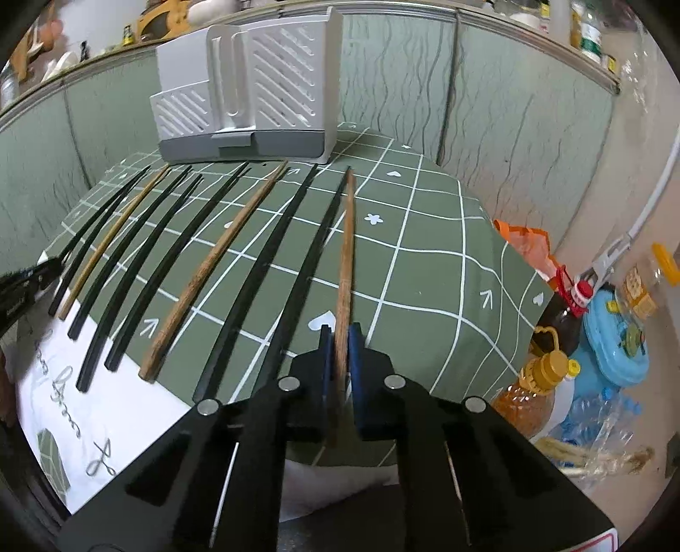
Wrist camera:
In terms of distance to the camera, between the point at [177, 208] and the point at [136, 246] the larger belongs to the point at [177, 208].
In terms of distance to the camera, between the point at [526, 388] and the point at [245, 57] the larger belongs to the point at [526, 388].
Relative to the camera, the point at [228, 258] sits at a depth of 16.8 centimetres.
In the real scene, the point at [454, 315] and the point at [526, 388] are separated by 24.9 centimetres, point to point.
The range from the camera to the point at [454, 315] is 14.0 centimetres.
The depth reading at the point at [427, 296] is 15.0 centimetres.
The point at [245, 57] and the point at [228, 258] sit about 21.4 centimetres from each other.
